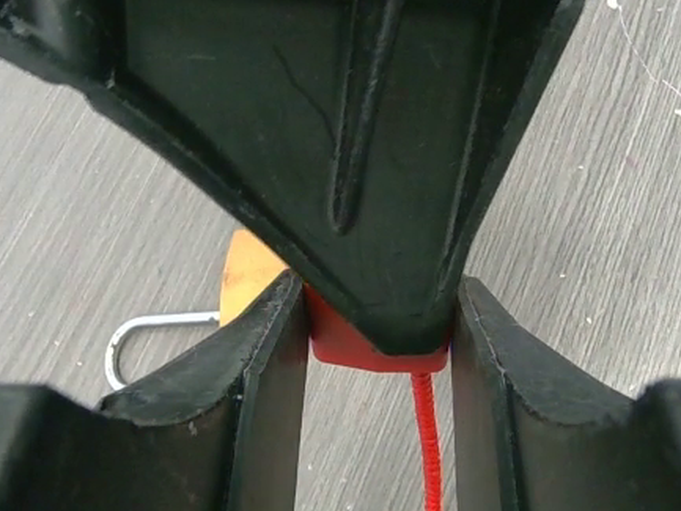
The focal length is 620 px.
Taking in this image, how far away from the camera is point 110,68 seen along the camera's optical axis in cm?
7.7

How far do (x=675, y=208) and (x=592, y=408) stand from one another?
0.235 m

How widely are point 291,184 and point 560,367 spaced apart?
0.048 m

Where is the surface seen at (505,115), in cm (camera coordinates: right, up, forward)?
(2.5, 2.1, 9.0)

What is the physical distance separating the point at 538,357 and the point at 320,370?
23.0 centimetres

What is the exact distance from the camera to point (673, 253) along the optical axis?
0.260m

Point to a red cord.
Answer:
(430, 466)

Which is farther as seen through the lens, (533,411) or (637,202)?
(637,202)

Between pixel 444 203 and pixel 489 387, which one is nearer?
pixel 489 387

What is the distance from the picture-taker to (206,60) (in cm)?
8.3

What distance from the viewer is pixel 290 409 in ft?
0.374

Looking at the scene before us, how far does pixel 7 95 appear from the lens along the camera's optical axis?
531mm

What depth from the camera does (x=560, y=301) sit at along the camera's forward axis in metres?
0.275

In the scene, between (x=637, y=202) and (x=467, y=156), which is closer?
(x=467, y=156)

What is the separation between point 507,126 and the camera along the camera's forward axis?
90mm

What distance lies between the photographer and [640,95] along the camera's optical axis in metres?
0.292

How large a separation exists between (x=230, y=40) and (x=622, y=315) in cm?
23.2

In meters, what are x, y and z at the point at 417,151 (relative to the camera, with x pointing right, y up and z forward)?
(0.012, 0.017, 0.097)
